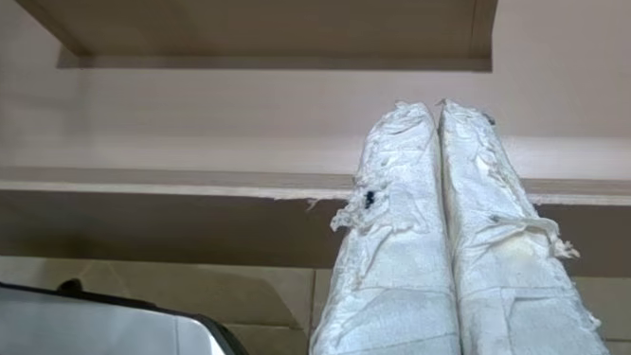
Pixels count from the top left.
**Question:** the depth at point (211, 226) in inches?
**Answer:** 16.4 inches

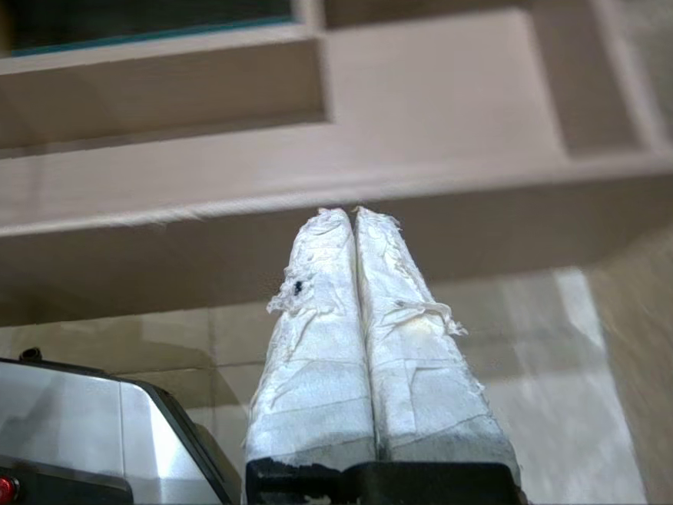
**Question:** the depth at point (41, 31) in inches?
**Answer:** 25.1 inches

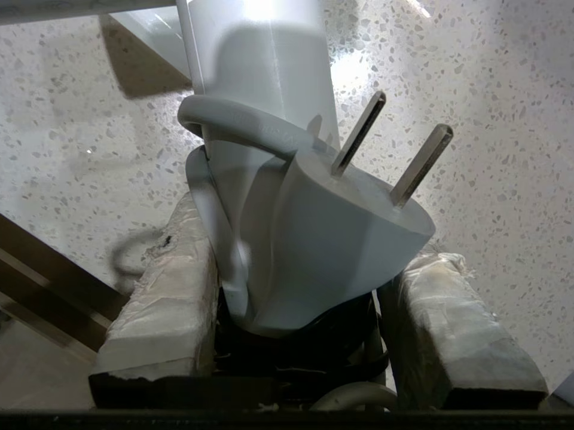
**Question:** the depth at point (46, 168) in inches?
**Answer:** 8.2 inches

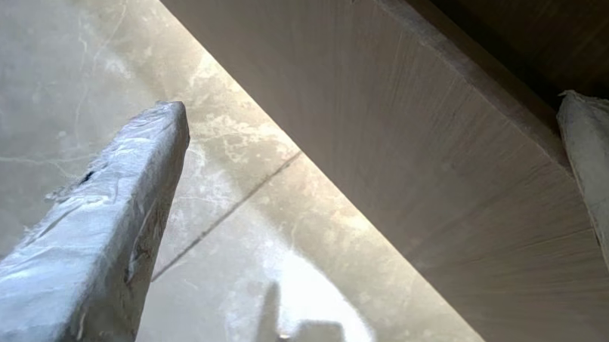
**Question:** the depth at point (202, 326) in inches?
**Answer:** 19.7 inches

